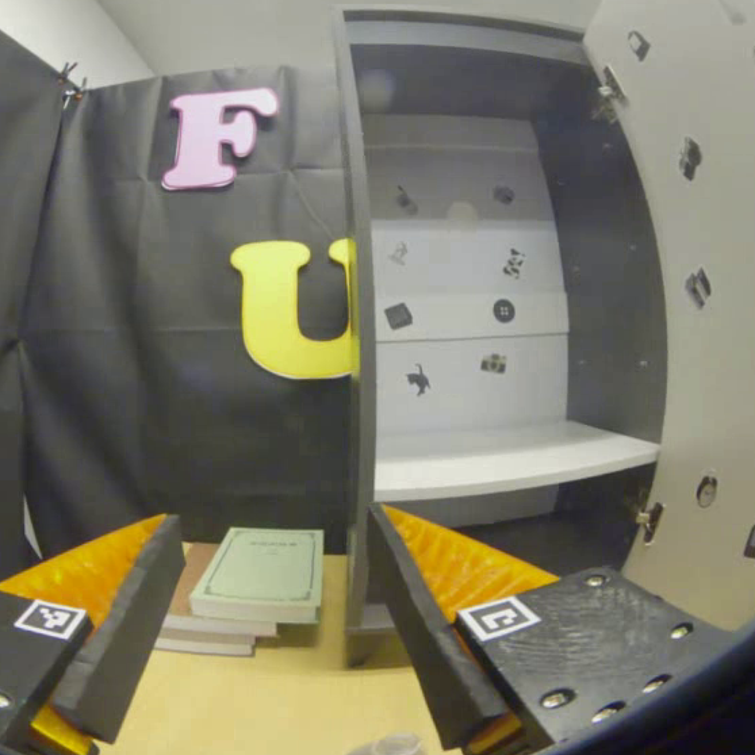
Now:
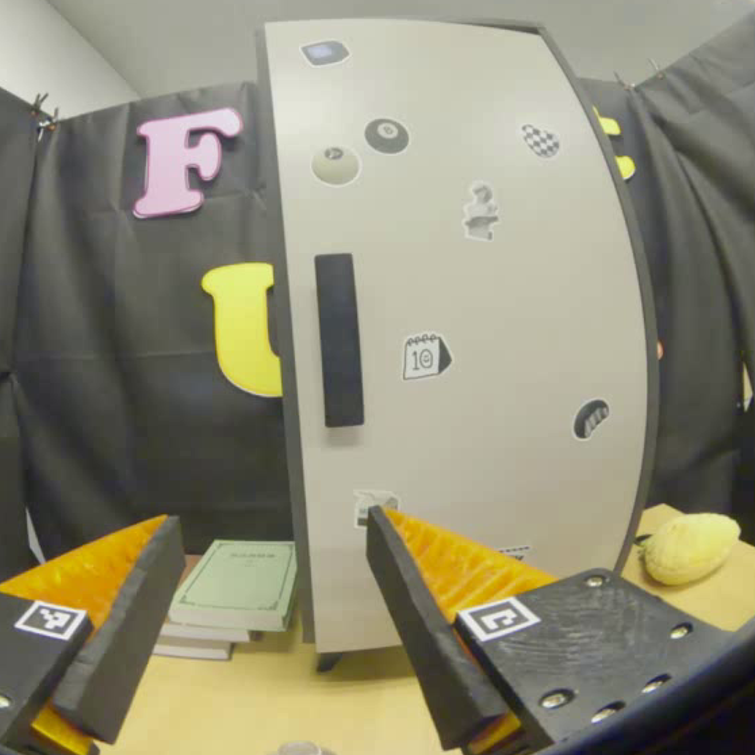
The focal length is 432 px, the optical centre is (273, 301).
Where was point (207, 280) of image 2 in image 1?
[237, 256]
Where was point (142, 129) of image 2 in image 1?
[176, 102]
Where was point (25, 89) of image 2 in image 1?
[54, 57]
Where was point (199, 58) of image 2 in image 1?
[223, 45]
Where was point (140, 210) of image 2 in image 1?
[169, 182]
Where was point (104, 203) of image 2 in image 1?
[131, 173]
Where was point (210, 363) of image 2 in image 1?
[234, 341]
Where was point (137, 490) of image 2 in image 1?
[145, 473]
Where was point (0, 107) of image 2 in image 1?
[29, 71]
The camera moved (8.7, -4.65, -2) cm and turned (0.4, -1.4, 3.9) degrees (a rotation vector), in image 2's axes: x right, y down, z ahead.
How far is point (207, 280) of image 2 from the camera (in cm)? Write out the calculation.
In image 1: (237, 256)
Lens distortion: small
Without the rotation = (237, 256) rotated by (-0.4, 1.4, -3.9) degrees = (245, 261)
Parallax in x = 245 - 207 = 38 px
Pixels from centre = 245 - 273 = -28 px
Depth = (focal length · move right - pixels from centre · move ahead) / parallax = (432 · 8.7 - (-28) · (-2)) / 38 = (3758.4 - 56) / 38 = 3702.4 / 38 = 97.4 cm
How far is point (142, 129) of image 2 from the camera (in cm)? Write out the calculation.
In image 1: (176, 102)
Lens distortion: too large to triangulate
Depth ≈ 111.3 cm
